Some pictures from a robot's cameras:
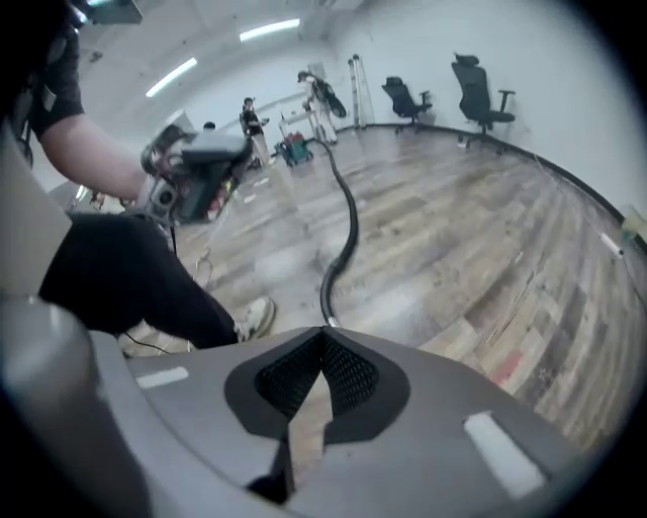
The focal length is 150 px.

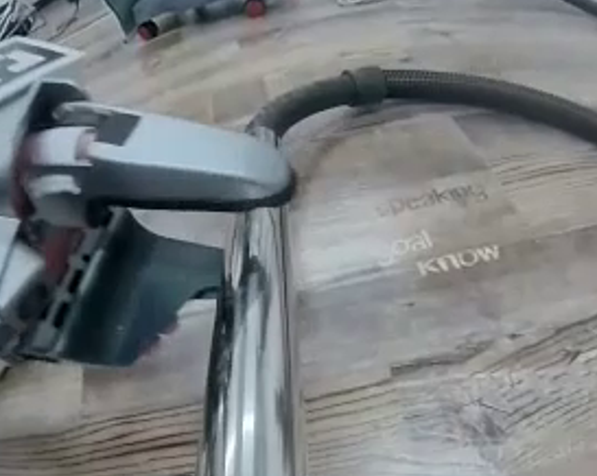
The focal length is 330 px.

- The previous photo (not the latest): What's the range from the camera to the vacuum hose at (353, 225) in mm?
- 732 mm.
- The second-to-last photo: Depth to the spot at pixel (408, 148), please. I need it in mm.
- 1427 mm.
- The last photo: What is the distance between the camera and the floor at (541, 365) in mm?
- 235 mm.
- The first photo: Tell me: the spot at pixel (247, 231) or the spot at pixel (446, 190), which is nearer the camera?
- The spot at pixel (446, 190).
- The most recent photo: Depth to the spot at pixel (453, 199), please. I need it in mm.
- 351 mm.
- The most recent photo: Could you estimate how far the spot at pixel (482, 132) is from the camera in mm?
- 409 mm.
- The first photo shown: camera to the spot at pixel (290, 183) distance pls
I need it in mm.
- 1598 mm.
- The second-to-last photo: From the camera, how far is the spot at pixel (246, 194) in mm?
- 1952 mm.
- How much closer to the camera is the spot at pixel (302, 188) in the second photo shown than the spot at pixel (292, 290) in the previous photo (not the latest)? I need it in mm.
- 225 mm.
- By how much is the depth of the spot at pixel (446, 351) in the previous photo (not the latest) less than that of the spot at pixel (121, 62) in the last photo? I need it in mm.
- 445 mm.
